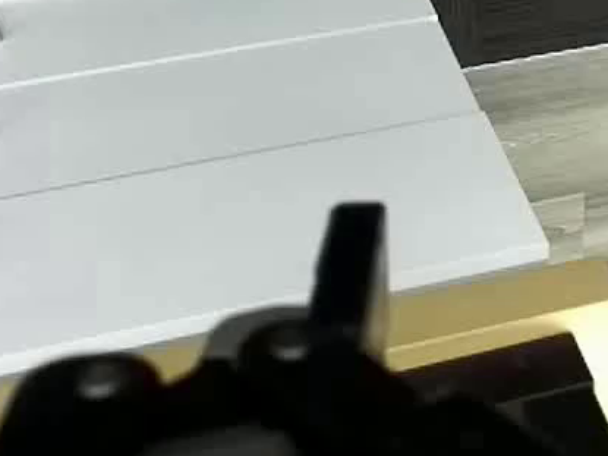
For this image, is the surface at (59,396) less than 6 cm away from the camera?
no
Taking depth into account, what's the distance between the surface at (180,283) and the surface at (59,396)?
50.8 cm
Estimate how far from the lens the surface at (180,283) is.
61.7 cm
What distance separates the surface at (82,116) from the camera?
76.8 cm
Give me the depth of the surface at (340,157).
69.4 cm
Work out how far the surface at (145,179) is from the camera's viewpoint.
70.0 cm
